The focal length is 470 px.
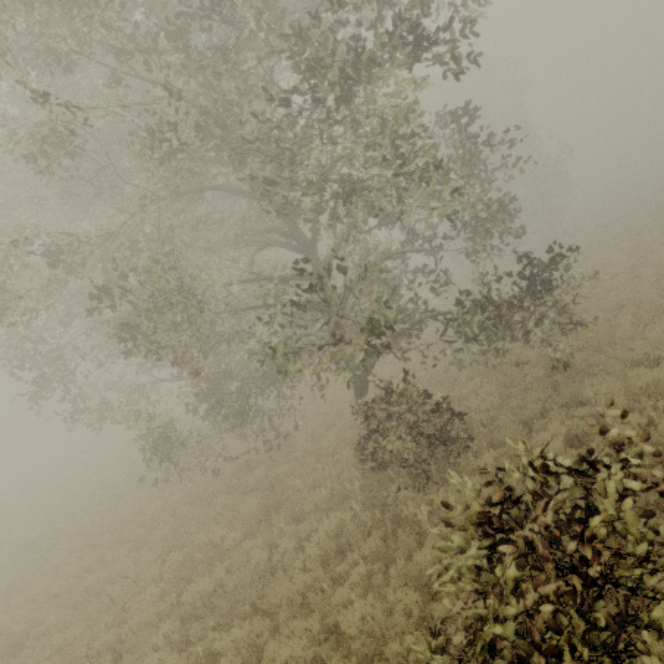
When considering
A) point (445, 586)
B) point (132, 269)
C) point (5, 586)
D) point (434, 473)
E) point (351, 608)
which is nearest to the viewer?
point (445, 586)

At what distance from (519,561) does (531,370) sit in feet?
37.1

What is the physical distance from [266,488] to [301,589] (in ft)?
21.8

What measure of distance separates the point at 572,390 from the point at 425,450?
3.73 metres

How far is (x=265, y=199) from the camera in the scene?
337 inches

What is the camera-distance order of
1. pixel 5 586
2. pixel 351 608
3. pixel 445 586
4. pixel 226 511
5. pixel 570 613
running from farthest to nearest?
pixel 5 586 → pixel 226 511 → pixel 351 608 → pixel 445 586 → pixel 570 613

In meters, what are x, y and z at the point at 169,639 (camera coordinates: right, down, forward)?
(-3.21, 6.02, 9.82)

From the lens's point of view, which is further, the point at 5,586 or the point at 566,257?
the point at 5,586

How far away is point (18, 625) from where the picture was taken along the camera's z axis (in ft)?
42.0

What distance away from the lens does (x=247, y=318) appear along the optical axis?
1676cm

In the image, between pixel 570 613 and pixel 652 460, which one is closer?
pixel 570 613

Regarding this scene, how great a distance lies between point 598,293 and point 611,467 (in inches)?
672

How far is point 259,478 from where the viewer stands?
15.2m

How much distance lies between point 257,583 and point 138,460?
17.8 metres

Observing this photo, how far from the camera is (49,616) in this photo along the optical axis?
12560 mm

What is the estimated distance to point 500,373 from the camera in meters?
14.1

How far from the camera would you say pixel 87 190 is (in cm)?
1488

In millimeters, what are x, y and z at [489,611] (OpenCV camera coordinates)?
(1134, 1991, 3558)

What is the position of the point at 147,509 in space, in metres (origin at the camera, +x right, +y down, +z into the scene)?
(-6.64, 6.29, 17.51)

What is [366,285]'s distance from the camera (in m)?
15.2
